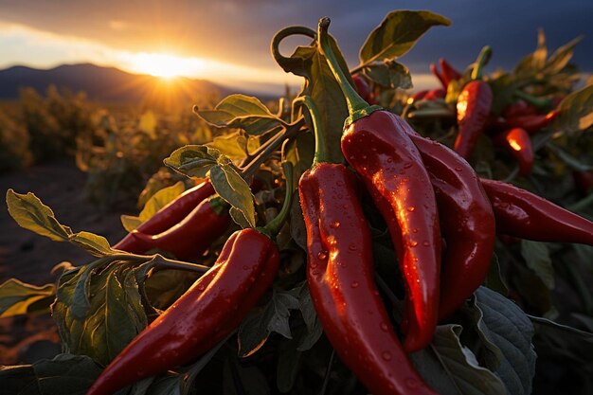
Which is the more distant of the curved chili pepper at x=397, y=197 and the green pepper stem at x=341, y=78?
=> the green pepper stem
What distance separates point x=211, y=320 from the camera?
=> 27.3 cm
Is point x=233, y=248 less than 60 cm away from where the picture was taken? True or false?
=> true
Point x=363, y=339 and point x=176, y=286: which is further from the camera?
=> point x=176, y=286
